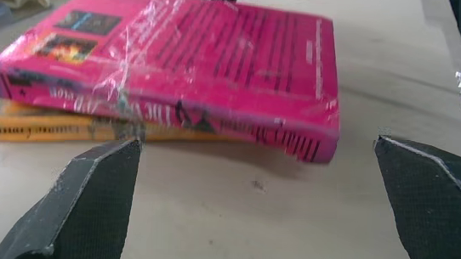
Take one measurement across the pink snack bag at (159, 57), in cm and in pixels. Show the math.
Real span ≈ 19.3 cm
Edge pixels: (29, 30), (336, 94)
Apparent span = √((336 − 29)² + (94 − 30)²) = 314 px
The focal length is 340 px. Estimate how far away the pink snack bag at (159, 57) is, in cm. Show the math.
Depth = focal length × real span ÷ apparent span = 340 × 19.3 ÷ 314 = 20.9 cm
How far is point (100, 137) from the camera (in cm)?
19.8
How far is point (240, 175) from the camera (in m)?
0.196
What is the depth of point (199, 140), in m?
0.216
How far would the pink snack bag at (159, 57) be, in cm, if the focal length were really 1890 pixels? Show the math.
Depth = focal length × real span ÷ apparent span = 1890 × 19.3 ÷ 314 = 116.2 cm
